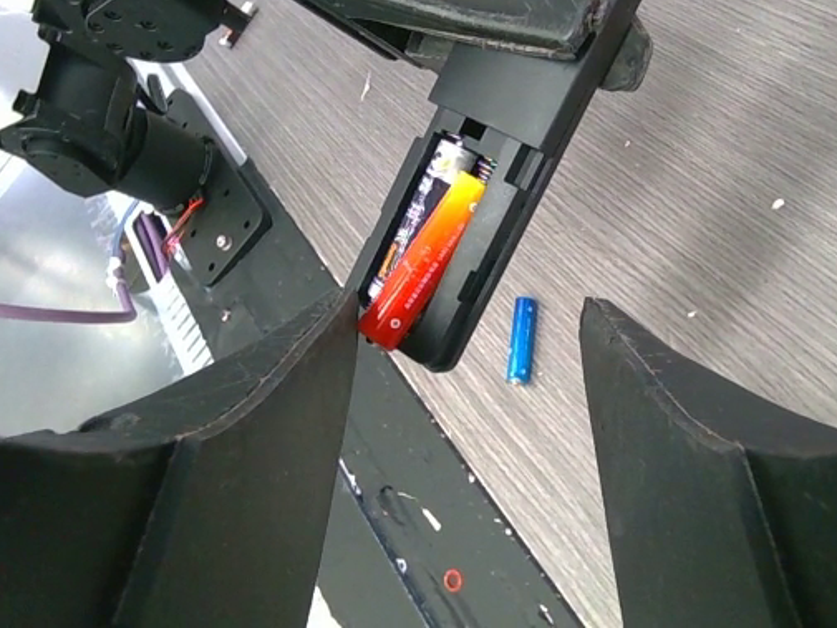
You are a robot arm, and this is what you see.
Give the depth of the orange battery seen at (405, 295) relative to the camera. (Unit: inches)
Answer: 6in.
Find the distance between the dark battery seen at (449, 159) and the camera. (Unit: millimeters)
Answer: 148mm.
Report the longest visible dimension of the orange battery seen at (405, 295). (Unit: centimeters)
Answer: 4cm.
